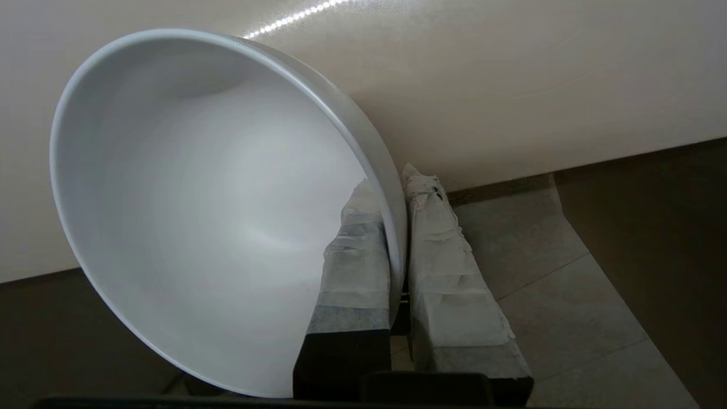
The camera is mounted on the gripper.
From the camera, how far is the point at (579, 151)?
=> 0.170m
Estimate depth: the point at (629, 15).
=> 0.146m
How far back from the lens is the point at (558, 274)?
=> 1.034m
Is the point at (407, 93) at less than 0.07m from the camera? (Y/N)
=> N
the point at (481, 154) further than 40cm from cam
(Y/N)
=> N
